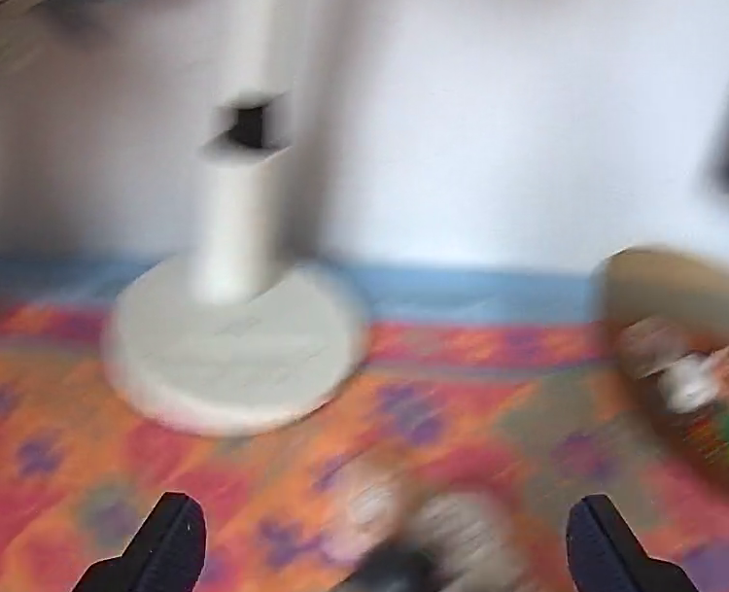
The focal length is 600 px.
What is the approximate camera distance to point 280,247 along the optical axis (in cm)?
47.9

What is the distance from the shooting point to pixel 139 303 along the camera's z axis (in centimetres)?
36.3

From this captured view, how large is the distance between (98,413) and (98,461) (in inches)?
1.31

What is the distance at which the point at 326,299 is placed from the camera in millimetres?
404

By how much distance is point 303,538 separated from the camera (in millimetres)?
270

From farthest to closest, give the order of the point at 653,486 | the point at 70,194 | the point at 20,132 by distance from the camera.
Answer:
the point at 70,194
the point at 20,132
the point at 653,486

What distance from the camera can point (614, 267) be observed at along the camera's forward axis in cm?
41.7

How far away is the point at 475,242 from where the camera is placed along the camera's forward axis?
51.5 cm

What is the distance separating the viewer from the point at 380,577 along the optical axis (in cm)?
23.0

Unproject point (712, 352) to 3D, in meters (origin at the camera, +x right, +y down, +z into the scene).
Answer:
(0.311, 0.045, 0.468)

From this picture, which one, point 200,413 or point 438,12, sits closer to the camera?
point 200,413

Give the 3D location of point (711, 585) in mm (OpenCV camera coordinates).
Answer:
(202, 164, 274)

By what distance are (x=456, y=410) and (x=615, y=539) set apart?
273 millimetres

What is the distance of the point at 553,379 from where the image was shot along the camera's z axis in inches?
15.84

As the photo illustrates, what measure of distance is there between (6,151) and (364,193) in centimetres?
27.9

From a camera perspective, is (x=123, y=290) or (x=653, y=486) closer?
(x=653, y=486)

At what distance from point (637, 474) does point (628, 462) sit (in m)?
0.011
